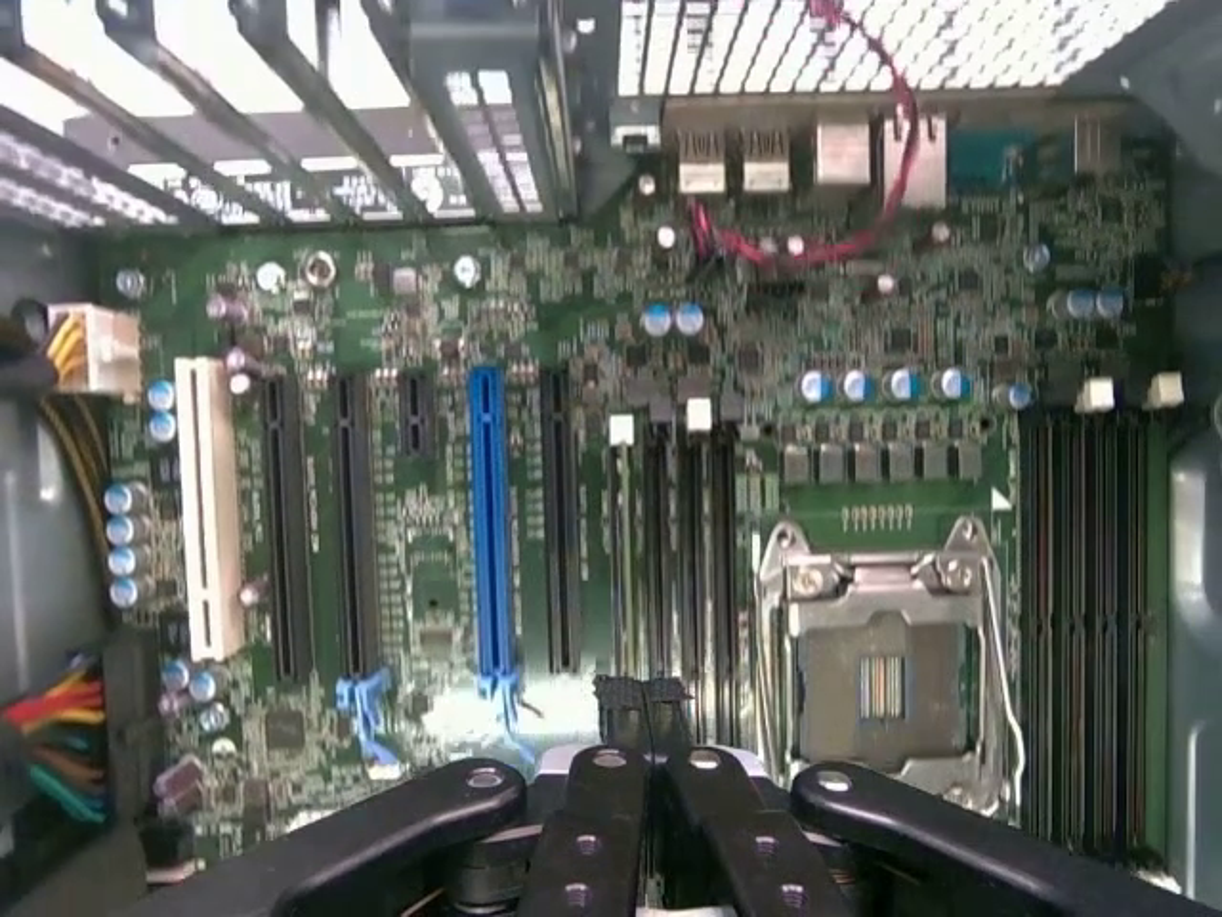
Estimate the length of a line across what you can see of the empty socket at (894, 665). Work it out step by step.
True span ≈ 7.3 cm
Opposite edges: (770, 670), (1003, 662)
Apparent span = √((1003 − 770)² + (670 − 662)²) = 233 px
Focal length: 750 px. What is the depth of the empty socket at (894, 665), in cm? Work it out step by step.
Depth = focal length × true span ÷ apparent span = 750 × 7.3 ÷ 233 = 23.5 cm
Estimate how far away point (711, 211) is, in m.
0.223
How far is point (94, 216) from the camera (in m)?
0.202
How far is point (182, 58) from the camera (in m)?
0.124
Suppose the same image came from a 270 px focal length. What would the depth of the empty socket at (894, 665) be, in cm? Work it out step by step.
Depth = focal length × true span ÷ apparent span = 270 × 7.3 ÷ 233 = 8.5 cm
